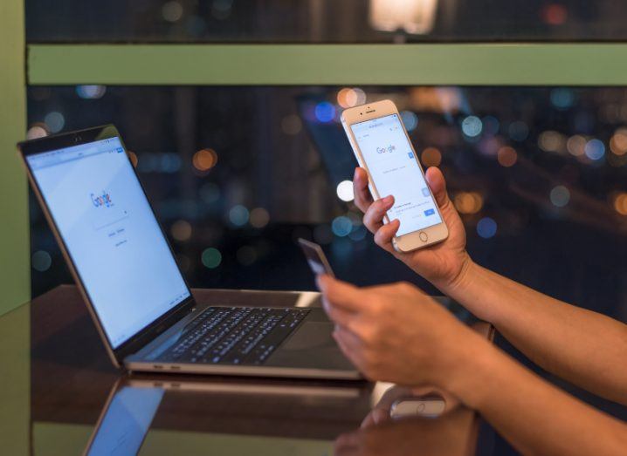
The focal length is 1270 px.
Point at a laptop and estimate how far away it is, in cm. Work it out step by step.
Pixel: (154, 275)
Opposite edges: (20, 149), (361, 377)
Size in the image = √((361 - 20)² + (377 - 149)²) = 410 px
Real size ≈ 36.4 cm
Depth = focal length · real size / size in the image = 1270 · 36.4 / 410 = 112.8 cm
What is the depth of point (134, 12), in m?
1.531
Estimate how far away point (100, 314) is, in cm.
108.0
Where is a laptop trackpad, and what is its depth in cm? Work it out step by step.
Pixel: (311, 349)
Opposite edges: (271, 355), (339, 347)
Size in the image = √((339 - 271)² + (355 - 347)²) = 68 px
Real size ≈ 6.0 cm
Depth = focal length · real size / size in the image = 1270 · 6.0 / 68 = 112.1 cm
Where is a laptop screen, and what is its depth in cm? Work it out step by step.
Pixel: (110, 235)
Opposite edges: (70, 148), (150, 323)
Size in the image = √((150 - 70)² + (323 - 148)²) = 192 px
Real size ≈ 17.2 cm
Depth = focal length · real size / size in the image = 1270 · 17.2 / 192 = 113.8 cm
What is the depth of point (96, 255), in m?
1.103
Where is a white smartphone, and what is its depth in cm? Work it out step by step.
Pixel: (394, 173)
Opposite edges: (362, 105), (429, 244)
Size in the image = √((429 - 362)² + (244 - 105)²) = 154 px
Real size ≈ 15.6 cm
Depth = focal length · real size / size in the image = 1270 · 15.6 / 154 = 128.6 cm
